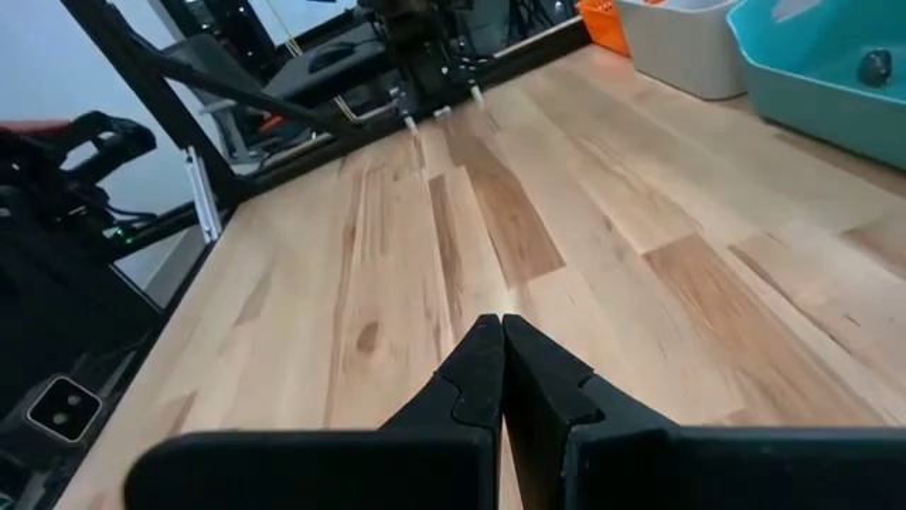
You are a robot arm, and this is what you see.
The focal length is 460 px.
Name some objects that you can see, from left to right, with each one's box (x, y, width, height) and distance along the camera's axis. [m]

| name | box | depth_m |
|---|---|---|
| black office chair | [163, 33, 141, 131] | 2.656 |
| white plastic bin | [616, 0, 130, 99] | 0.392 |
| teal plastic bin | [728, 0, 178, 169] | 0.362 |
| dark round object | [858, 50, 35, 38] | 0.323 |

